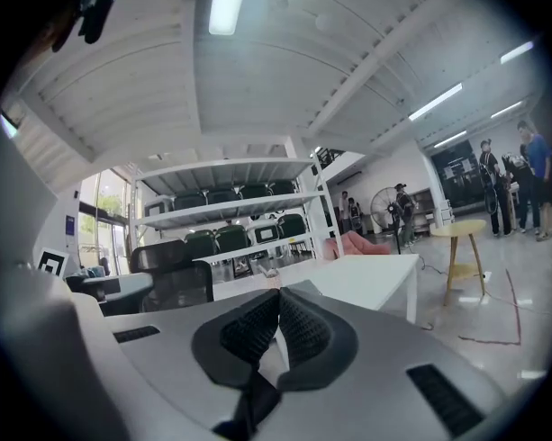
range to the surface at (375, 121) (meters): 2.3
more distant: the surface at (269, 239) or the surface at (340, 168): surface at (340, 168)
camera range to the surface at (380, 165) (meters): 4.0
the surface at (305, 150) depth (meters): 2.2
